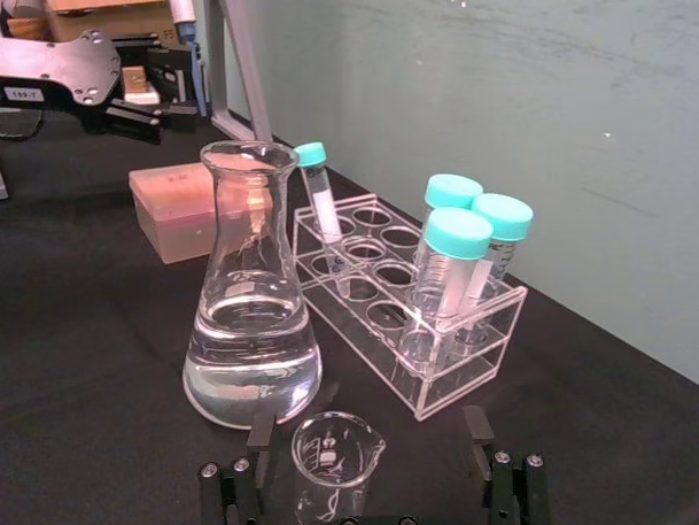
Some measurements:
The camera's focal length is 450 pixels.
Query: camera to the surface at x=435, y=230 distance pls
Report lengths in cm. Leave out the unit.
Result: 22.8
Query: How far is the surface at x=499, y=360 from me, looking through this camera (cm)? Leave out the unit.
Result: 30.6
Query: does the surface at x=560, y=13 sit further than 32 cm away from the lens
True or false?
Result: true
